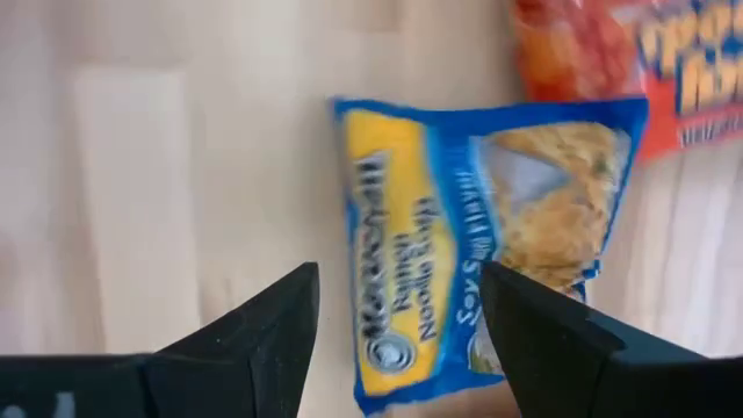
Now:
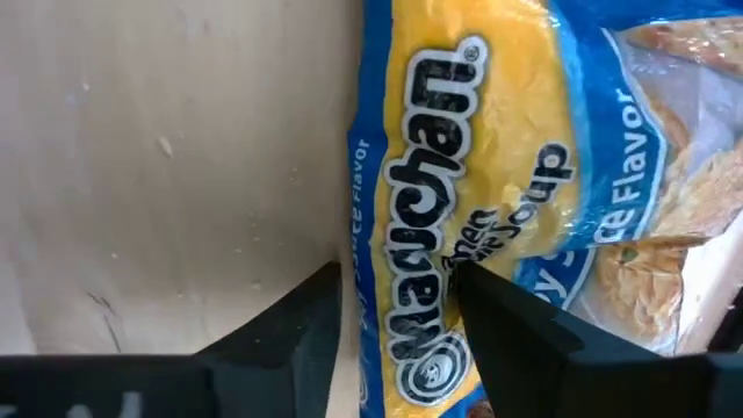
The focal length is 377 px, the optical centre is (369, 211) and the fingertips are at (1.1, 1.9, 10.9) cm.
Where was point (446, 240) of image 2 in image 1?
[386, 257]
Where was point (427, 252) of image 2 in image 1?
[378, 266]
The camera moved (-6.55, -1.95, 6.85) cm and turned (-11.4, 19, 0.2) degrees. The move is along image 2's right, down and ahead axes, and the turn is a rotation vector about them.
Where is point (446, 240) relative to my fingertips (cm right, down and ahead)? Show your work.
Same point in image 1: (386, 257)
Lens distortion: small
Without the rotation = (386, 257) rotated by (11.4, -19, -0.2) degrees = (258, 182)
Parallax in x = 258 - 446 = -188 px
Pixels from centre = 258 - 369 = -111 px
Depth = (focal length × move right - pixels from centre × move ahead) / parallax = (377 × (-6.55) - (-111) × 6.85) / (-188) = (-2469.35 - (-760.35)) / (-188) = -1709 / (-188) = 9.1 cm
Right of the camera = (x - centre x) × depth / focal length = (446 - 369) × 9.1 / 377 = 1.9 cm
Down from the camera = (y - centre y) × depth / focal length = (240 - 211) × 9.1 / 377 = 0.7 cm
Offset = (right, down, depth) - fingertips = (1.9, 0.7, 9.1) - (1.1, 1.9, 10.9) = (0.8, -1.2, -1.8) cm
Between the fingers? maybe
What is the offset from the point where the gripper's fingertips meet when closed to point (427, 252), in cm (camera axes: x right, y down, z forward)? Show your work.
Same point in image 1: (378, 266)
Lens distortion: small
Without the rotation = (378, 266) rotated by (11.4, -19, -0.2) degrees = (249, 191)
Parallax in x = 249 - 427 = -178 px
Pixels from centre = 249 - 369 = -120 px
Depth = (focal length × move right - pixels from centre × move ahead) / parallax = (377 × (-6.55) - (-120) × 6.85) / (-178) = (-2469.35 - (-822)) / (-178) = -1647.35 / (-178) = 9.3 cm
Right of the camera = (x - centre x) × depth / focal length = (427 - 369) × 9.3 / 377 = 1.4 cm
Down from the camera = (y - centre y) × depth / focal length = (252 - 211) × 9.3 / 377 = 1.0 cm
Offset = (right, down, depth) - fingertips = (1.4, 1.0, 9.3) - (1.1, 1.9, 10.9) = (0.3, -0.9, -1.6) cm
Between the fingers? maybe
